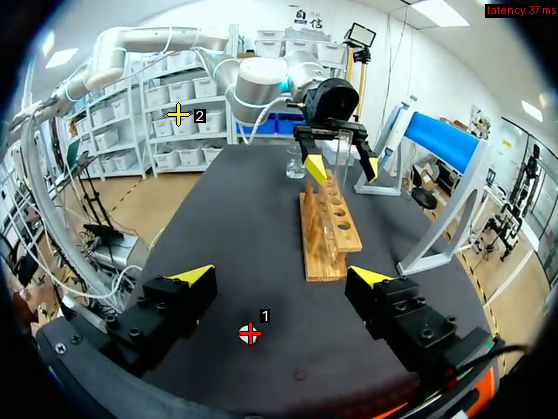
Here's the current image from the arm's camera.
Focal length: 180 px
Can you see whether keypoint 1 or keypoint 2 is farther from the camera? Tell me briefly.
Keypoint 2 is further.
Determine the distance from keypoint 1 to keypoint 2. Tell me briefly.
~273.7 centimeters
